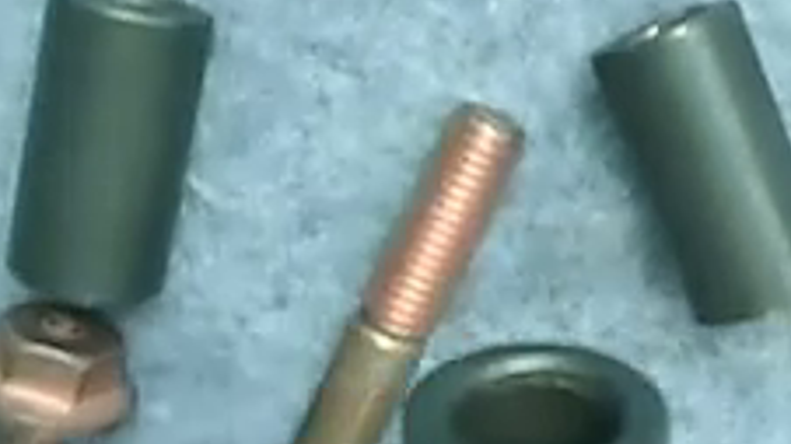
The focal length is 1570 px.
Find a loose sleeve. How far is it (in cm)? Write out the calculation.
Pixel: (712, 166)
Edge pixels: (659, 22), (771, 312)
Size in the image = √((771 - 659)² + (312 - 22)²) = 311 px
Real size ≈ 3.4 cm
Distance from the camera = focal length · real size / size in the image = 1570 · 3.4 / 311 = 17.2 cm
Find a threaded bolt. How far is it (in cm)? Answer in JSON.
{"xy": [383, 326], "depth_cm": 18.5}
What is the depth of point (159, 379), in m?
0.197
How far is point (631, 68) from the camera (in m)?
0.170
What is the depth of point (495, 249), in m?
0.190
